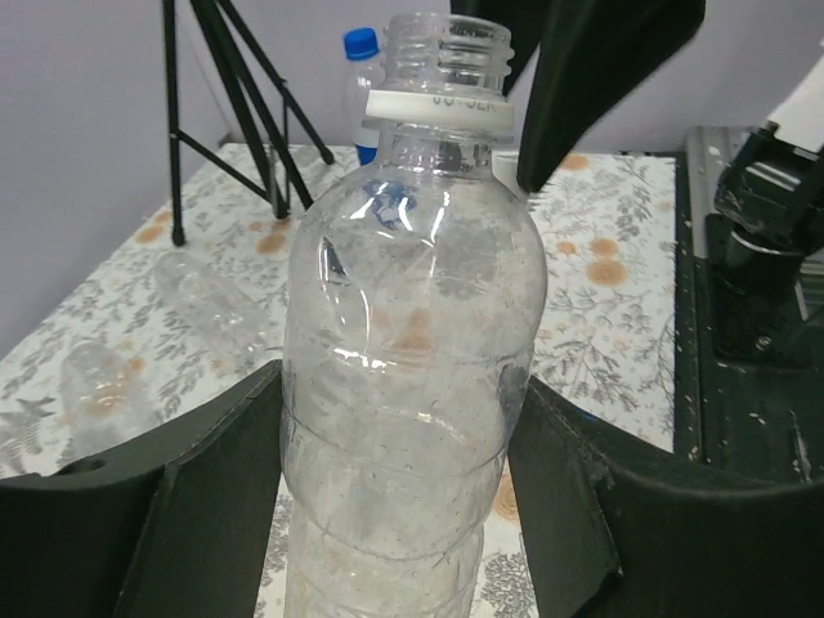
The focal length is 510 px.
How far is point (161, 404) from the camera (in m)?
0.495
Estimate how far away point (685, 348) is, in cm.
44.6
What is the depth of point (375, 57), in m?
0.449
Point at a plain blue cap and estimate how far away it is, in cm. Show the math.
Position in the image: (358, 41)
Edge pixels: (344, 47), (377, 41)
Span in the image = √((377 - 344)² + (47 - 41)²) = 34 px
True span ≈ 2.9 cm
Distance = focal length × true span / span in the image = 510 × 2.9 / 34 = 43.5 cm
